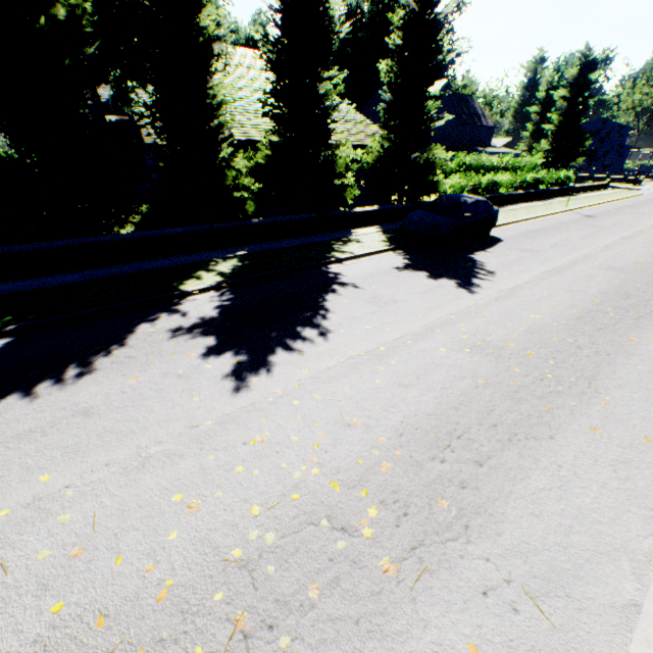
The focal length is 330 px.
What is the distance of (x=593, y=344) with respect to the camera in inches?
247

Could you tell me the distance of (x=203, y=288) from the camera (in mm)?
8078

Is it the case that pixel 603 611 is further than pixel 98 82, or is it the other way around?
pixel 98 82

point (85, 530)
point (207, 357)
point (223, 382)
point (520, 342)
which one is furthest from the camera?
point (520, 342)

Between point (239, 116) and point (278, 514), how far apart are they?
1651 cm

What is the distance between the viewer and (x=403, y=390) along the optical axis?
4922 millimetres

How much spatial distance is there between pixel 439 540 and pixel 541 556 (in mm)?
893

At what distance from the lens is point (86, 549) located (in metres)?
2.89

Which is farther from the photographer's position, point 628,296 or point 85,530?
point 628,296

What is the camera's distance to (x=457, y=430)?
13.9 ft

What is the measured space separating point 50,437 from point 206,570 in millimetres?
2742

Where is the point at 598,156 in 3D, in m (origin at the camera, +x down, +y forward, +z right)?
(-31.84, 61.19, 50.96)

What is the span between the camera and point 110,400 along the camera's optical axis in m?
4.58

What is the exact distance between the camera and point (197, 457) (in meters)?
3.77

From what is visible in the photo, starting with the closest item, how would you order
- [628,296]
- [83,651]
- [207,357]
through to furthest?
[83,651]
[207,357]
[628,296]

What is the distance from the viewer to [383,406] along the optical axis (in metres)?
4.60

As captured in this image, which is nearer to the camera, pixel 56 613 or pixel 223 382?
pixel 56 613

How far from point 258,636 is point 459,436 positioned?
9.65 feet

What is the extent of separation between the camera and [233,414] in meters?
4.39

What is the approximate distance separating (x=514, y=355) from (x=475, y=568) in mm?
3983

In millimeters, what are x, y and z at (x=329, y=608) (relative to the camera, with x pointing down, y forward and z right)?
(2214, 2562, 20)

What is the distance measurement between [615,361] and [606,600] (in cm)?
449

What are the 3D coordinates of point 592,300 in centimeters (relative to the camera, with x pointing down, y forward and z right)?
(-65, 817, 665)
